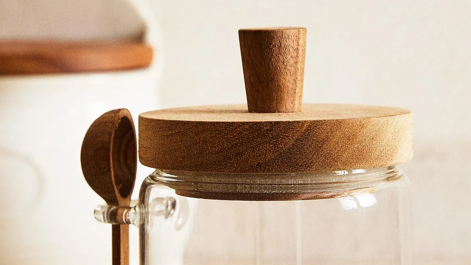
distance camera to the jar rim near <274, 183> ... 53.2 centimetres
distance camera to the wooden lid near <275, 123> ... 51.8 centimetres
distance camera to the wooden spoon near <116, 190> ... 57.6 centimetres
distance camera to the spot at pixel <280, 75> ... 54.8 centimetres
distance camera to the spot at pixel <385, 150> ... 53.5 centimetres
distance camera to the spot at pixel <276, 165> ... 52.1 centimetres
